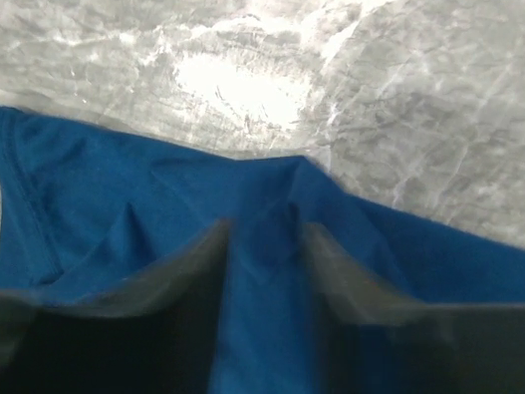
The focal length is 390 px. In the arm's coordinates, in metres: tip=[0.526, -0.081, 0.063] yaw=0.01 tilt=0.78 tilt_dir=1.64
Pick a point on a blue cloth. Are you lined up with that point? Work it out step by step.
Blue cloth: at (116, 192)
Spot straight below the gripper: (275, 212)
Error right in the image ≈ -0.080 m
Error up in the image ≈ 0.008 m
Image right, in the arm's axes = (cos(yaw), sin(yaw)) = (cos(0.01), sin(0.01)) = (1.000, 0.010)
Image up, in the arm's axes = (-sin(yaw), cos(yaw)) = (-0.010, 1.000)
Move = error right · image right + error up · image up = -0.080 · (1.000, 0.010) + 0.008 · (-0.010, 1.000) = (-0.080, 0.007) m
Goal = tip + move = (0.526, -0.081) + (-0.080, 0.007) = (0.446, -0.074) m
Length of the move = √((-0.080)² + 0.007²) = 0.080 m
Lined up (within 0.02 m)? 0.080 ≥ 0.02, so no
